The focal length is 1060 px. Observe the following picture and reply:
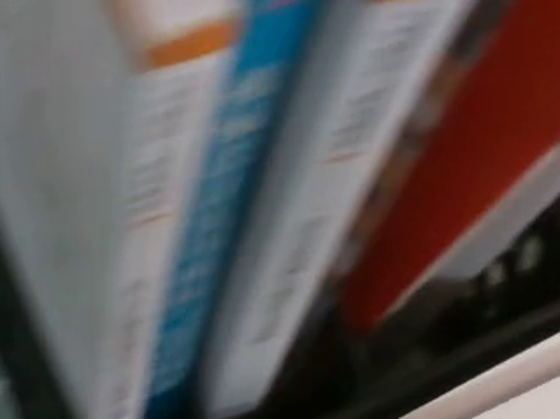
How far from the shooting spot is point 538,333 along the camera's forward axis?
337 mm

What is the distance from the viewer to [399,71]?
0.202 meters

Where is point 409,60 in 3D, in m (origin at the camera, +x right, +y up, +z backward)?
(0.024, 0.028, -0.200)

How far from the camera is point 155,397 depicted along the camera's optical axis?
305 millimetres

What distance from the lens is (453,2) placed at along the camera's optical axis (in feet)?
0.630

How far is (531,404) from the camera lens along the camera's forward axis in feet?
1.043

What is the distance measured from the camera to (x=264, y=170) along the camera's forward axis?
0.229m

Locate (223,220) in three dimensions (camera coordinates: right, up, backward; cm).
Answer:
(-1.3, -0.2, -23.7)

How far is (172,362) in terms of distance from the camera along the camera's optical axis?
29.2 centimetres

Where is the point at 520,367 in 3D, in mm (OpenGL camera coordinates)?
(73, -48, -322)

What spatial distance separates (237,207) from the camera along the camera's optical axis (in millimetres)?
236

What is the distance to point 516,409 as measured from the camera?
1.037 feet
